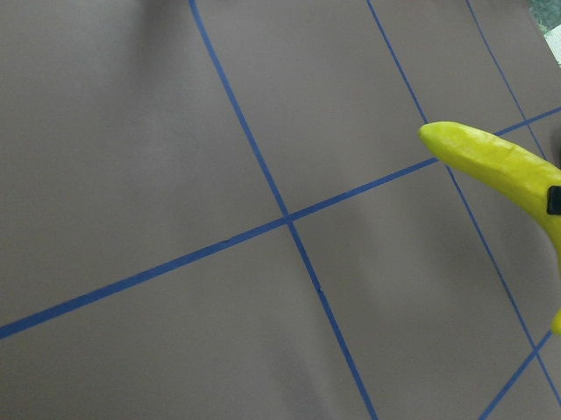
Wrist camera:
[request] please estimate depth for the spot at pixel column 252, row 306
A rough figure will do.
[reply] Approx. 0.48 meters.
[request] Which is nearer in depth, the spot at pixel column 247, row 261 or the spot at pixel column 161, row 366?
[reply] The spot at pixel column 161, row 366.
[request] What distance is the spot at pixel column 288, row 347 from the camera at? A rough figure will do.
[reply] Approx. 0.49 meters.
[request] Out of the spot at pixel column 22, row 73 and the spot at pixel column 345, row 369, which one is the farther away?
[reply] The spot at pixel column 345, row 369.
[request] The spot at pixel column 216, row 255 — depth? A rough figure will do.
[reply] Approx. 0.47 meters.
